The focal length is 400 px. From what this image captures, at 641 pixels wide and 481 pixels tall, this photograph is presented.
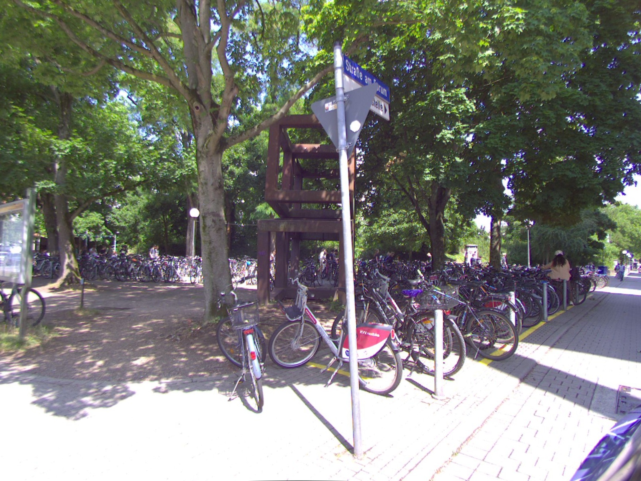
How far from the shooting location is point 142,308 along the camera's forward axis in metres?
9.68

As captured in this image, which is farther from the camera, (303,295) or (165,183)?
(165,183)

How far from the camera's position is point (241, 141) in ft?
20.6

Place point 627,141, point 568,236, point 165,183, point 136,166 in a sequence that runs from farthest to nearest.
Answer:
point 568,236 > point 165,183 > point 136,166 > point 627,141

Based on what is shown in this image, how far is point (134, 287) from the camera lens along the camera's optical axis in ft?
48.8

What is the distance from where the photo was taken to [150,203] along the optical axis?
1274 inches

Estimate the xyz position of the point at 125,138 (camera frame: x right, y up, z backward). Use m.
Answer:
(-5.75, 2.88, -11.39)

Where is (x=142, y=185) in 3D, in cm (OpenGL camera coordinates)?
(-661, 196, -1435)

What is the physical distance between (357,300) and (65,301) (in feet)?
26.4

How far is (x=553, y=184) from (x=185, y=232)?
28598 millimetres

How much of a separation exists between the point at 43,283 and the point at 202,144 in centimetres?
1347

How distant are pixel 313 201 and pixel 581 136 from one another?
6.59 metres

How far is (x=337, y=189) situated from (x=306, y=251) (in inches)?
1126

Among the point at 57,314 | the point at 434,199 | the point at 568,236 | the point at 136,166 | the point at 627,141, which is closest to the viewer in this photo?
the point at 57,314

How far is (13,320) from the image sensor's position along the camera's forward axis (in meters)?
7.70

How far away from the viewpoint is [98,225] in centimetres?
3900

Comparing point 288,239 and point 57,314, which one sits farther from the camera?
point 288,239

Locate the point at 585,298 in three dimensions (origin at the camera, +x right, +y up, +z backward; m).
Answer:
(9.55, -2.00, -14.94)

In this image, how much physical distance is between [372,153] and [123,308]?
1156cm

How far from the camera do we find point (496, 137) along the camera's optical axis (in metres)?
9.13

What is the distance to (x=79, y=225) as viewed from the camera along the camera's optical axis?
37.6 m

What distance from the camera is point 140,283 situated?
16607 millimetres
